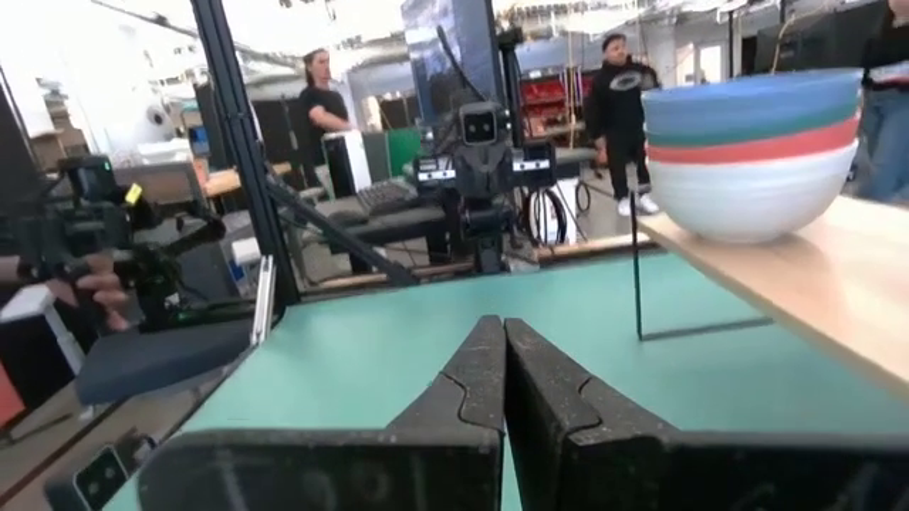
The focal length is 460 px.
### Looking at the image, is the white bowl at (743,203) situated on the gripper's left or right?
Right

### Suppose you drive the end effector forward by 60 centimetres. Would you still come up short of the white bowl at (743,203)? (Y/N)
N

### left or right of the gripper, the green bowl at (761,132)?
Right

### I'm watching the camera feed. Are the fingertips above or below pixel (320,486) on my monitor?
Above

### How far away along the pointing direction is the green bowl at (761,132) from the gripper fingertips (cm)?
23.2 centimetres

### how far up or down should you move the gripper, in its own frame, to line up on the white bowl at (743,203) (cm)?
2.7 centimetres down

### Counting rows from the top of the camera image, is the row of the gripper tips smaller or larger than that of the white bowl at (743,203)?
Larger

